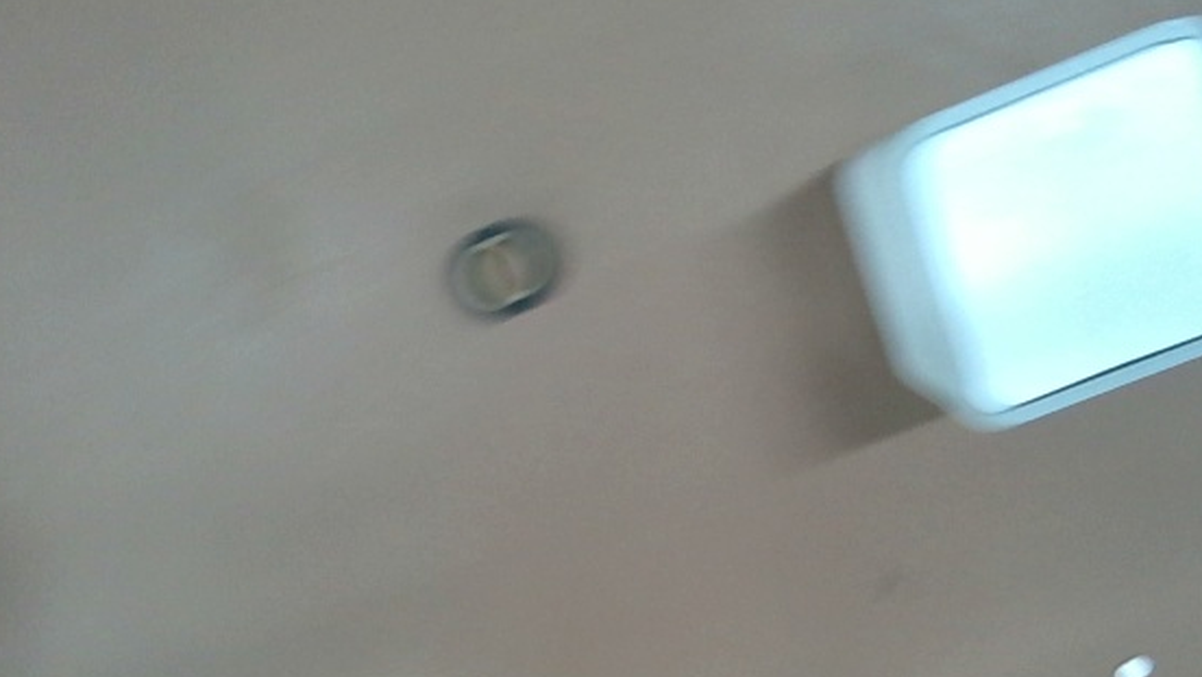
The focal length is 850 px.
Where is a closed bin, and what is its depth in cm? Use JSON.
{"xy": [1070, 218], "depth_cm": 37.5}
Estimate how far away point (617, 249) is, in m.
0.487
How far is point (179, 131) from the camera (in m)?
0.466
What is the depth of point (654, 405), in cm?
51.3
